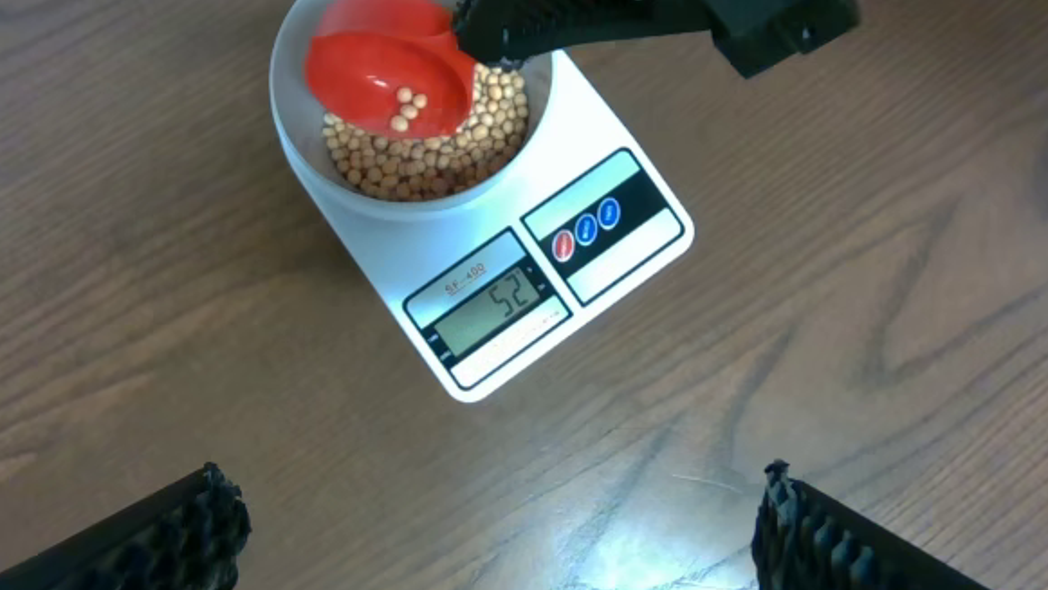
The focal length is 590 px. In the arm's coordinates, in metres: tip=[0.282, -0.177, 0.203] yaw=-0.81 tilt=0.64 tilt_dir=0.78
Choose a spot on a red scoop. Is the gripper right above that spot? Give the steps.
Red scoop: pixel (385, 47)
Going straight down, the gripper lands at: (507, 442)
Gap right in the image ≈ -0.047 m
Gap up in the image ≈ 0.147 m
Image right, in the arm's axes = (cos(yaw), sin(yaw)) = (cos(-0.81), sin(-0.81)) = (0.689, -0.724)
Image up, in the arm's axes = (-sin(yaw), cos(yaw)) = (0.724, 0.689)
Move = gap right · image right + gap up · image up = -0.047 · (0.689, -0.724) + 0.147 · (0.724, 0.689) = (0.074, 0.135) m
Goal = tip + move = (0.282, -0.177) + (0.074, 0.135) = (0.356, -0.042) m
Distance to move = √(0.074² + 0.135²) = 0.154 m
Lined up (within 0.02 m)? 0.154 ≥ 0.02, so no
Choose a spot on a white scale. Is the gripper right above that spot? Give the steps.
White scale: pixel (496, 266)
Going straight down, the gripper lands at: (507, 442)
Gap right in the image ≈ -0.006 m
Gap up in the image ≈ 0.088 m
Image right, in the arm's axes = (cos(yaw), sin(yaw)) = (cos(-0.81), sin(-0.81)) = (0.689, -0.724)
Image up, in the arm's axes = (-sin(yaw), cos(yaw)) = (0.724, 0.689)
Move = gap right · image right + gap up · image up = -0.006 · (0.689, -0.724) + 0.088 · (0.724, 0.689) = (0.060, 0.065) m
Goal = tip + move = (0.282, -0.177) + (0.060, 0.065) = (0.342, -0.112) m
Distance to move = √(0.060² + 0.065²) = 0.088 m
Lined up (within 0.02 m)? 0.088 ≥ 0.02, so no
